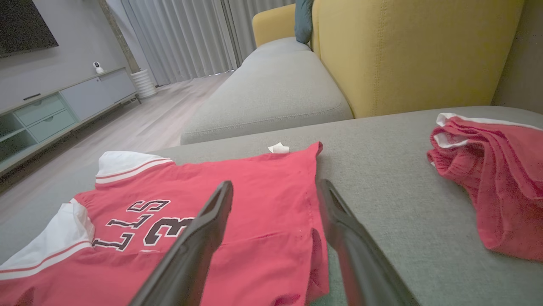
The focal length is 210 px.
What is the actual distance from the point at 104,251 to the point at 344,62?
75.6 centimetres

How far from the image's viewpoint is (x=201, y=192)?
295mm

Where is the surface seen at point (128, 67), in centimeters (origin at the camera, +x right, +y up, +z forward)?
(-204.5, 146.6, 292.0)

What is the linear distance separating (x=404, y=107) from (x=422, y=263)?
443 mm

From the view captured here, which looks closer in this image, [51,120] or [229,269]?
[229,269]

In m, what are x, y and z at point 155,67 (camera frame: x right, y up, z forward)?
(-2.026, 1.792, 3.597)

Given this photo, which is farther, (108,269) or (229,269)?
(108,269)

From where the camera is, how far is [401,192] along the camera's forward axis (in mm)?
231

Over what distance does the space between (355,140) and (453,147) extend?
0.479 feet

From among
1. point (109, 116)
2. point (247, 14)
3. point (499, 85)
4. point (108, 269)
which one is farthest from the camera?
point (247, 14)

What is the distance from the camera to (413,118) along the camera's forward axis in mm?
376

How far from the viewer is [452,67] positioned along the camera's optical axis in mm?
435

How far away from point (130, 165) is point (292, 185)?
1.002ft

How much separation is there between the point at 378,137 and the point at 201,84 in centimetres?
323.4

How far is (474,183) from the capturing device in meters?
0.194

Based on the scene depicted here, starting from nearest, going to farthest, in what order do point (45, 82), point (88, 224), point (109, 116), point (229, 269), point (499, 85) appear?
point (229, 269) → point (88, 224) → point (499, 85) → point (45, 82) → point (109, 116)

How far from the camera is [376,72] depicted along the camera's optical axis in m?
0.481

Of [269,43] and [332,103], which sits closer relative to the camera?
[332,103]

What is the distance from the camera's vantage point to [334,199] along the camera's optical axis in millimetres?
91

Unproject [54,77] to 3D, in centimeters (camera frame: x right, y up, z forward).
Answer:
(-228.9, 97.1, 208.3)

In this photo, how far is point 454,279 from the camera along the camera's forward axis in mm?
158

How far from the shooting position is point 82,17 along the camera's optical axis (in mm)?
2404

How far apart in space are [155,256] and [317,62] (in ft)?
3.661
